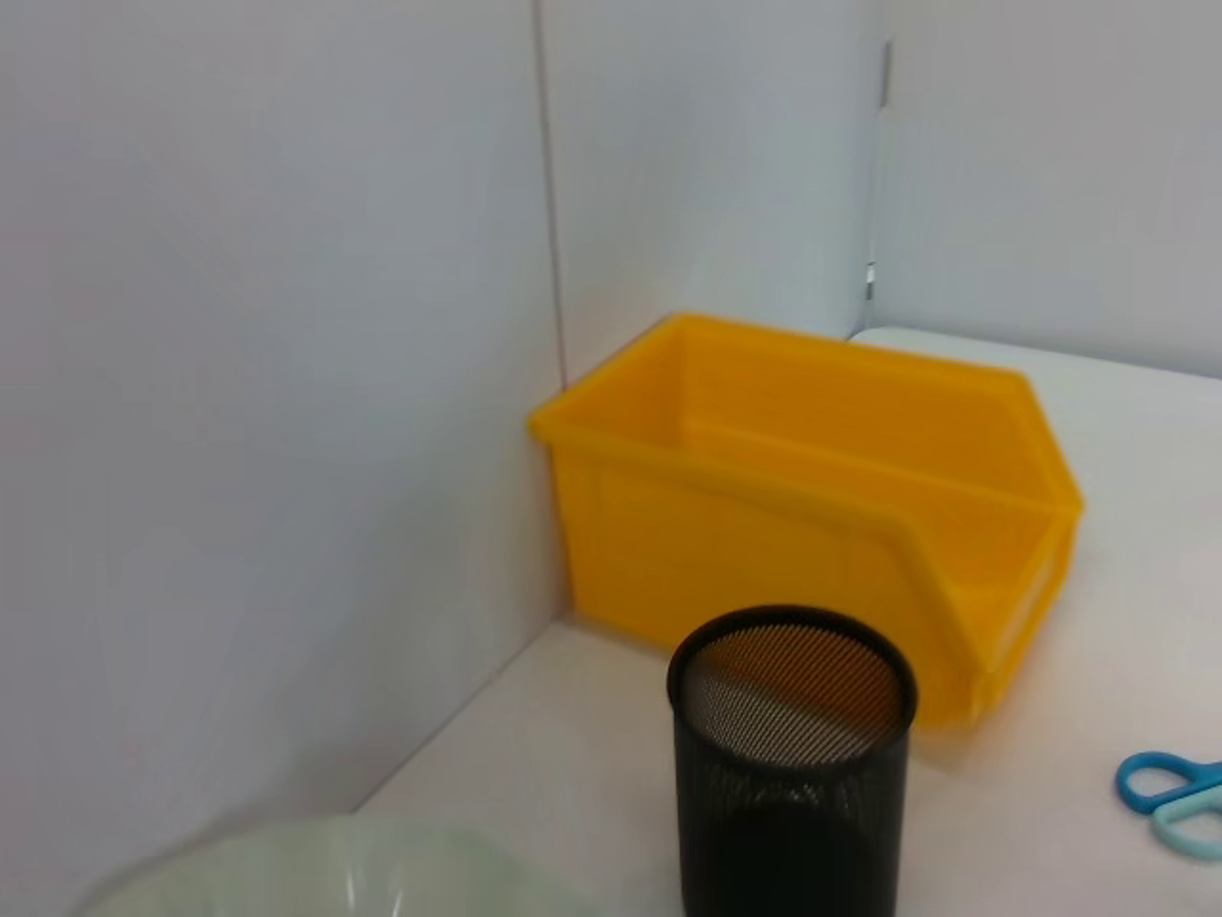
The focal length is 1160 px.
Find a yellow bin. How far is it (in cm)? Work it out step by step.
Location: (881, 457)
Edge pixels: (532, 417), (1063, 577)
Span in the image = √((1063 − 532)² + (577 − 417)²) = 555 px
Real span ≈ 25.6 cm
Distance = focal length × real span / span in the image = 1160 × 25.6 / 555 = 53.5 cm
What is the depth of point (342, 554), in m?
0.45
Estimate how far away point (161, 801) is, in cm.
40.6
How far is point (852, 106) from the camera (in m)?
0.77
